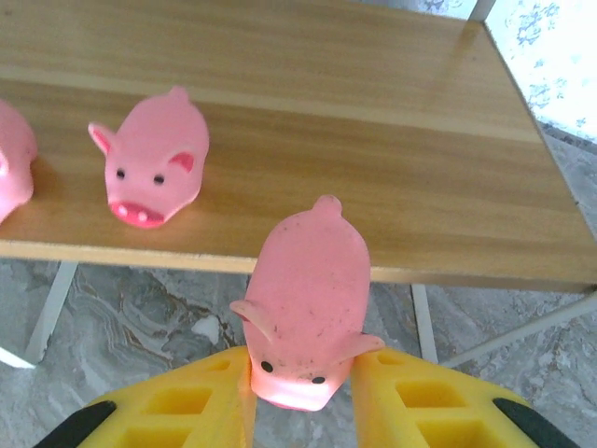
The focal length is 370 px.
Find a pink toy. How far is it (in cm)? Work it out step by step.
Position in the image: (301, 310)
Endpoints: (283, 221), (330, 397)
Apparent size = √((330 − 283)² + (397 − 221)²) = 182 px
Actual size ≈ 4.3 cm
Depth = focal length × actual size ÷ apparent size = 370 × 4.3 ÷ 182 = 8.7 cm
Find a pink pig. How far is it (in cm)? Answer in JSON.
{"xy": [17, 137], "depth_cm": 11.7}
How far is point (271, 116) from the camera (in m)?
0.167
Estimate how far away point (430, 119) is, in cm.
18.3
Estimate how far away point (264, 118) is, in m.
0.165
